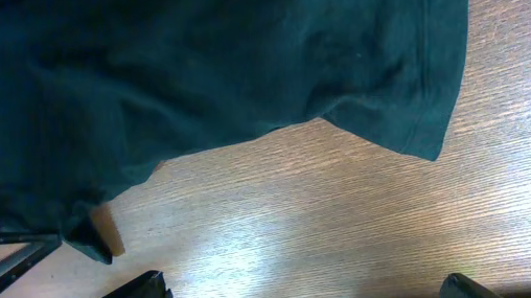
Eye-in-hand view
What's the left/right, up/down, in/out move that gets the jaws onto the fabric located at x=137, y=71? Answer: left: 4.9 in, up: 1.2 in and forward: 7.2 in
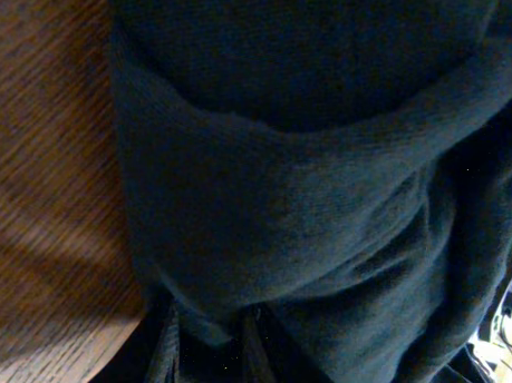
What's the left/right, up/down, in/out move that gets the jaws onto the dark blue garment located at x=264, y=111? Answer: right: 0.4 in, up: 2.1 in and back: 0.2 in
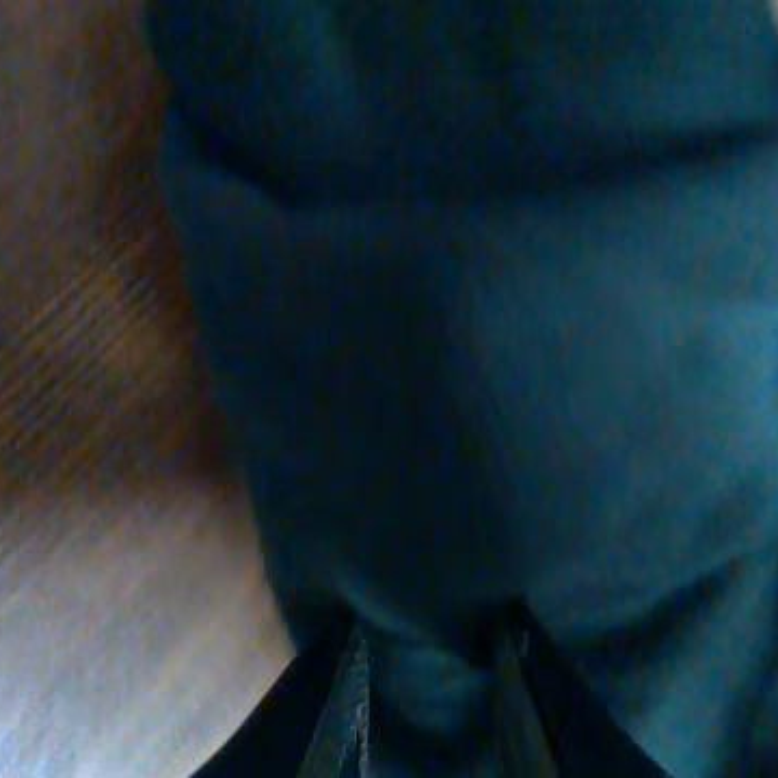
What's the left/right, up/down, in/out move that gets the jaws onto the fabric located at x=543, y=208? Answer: right: 0.6 in, up: 2.1 in and forward: 0.9 in
